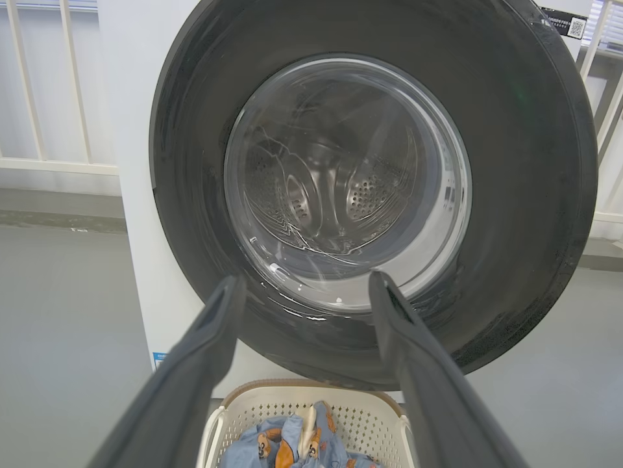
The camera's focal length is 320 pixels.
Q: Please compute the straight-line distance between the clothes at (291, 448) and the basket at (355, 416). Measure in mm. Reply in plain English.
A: 143 mm
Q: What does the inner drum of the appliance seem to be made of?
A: It seems to be made of shiny metal, probably stainless steel.
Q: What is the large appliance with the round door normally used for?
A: Washing laundry
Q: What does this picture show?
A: Two gripper fingers point toward a front-loading washing machine with a round dark-rimmed door, with a cream basket holding blue patterned fabric below it.
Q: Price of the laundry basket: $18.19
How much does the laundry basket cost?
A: The laundry basket costs $18.19.
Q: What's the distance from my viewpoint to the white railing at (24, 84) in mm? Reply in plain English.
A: I'd say 1034 mm.
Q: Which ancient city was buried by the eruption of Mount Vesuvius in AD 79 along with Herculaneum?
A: The city of Pompeii was buried by that eruption.
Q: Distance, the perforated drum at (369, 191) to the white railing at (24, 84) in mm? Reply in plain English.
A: Approximately 1267 mm.
